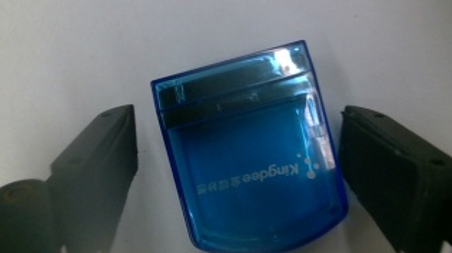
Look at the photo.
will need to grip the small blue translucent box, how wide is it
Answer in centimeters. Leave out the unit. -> 4.8
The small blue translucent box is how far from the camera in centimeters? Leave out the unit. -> 9.4
